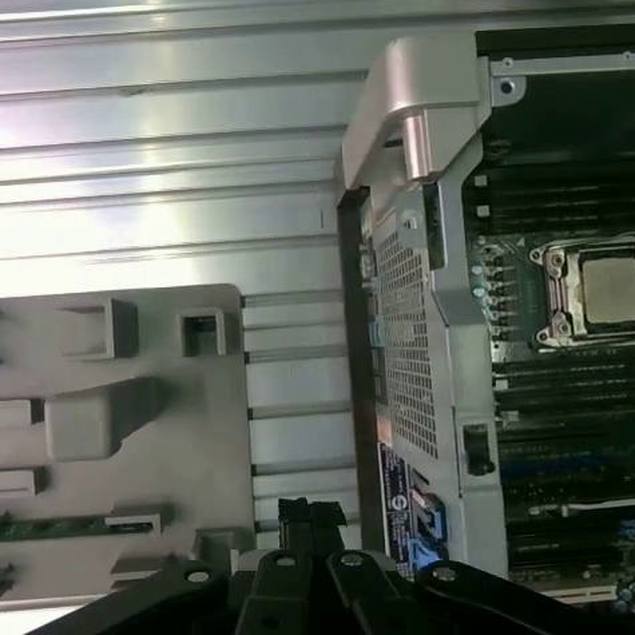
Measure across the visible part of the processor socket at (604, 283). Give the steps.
Real size ≈ 7.3 cm
Opposite edges: (601, 238), (609, 343)
Size in pixels = sqrt((609 - 601)^2 + (343 - 238)^2) = 105 px
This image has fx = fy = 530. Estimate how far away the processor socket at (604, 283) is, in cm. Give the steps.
Depth = focal length * real size / size in pixels = 530 * 7.3 / 105 = 36.8 cm
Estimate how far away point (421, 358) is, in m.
0.248
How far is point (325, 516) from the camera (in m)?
0.154
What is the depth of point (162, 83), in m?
0.381
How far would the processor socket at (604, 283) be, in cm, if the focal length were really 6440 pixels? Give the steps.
Depth = focal length * real size / size in pixels = 6440 * 7.3 / 105 = 447.7 cm
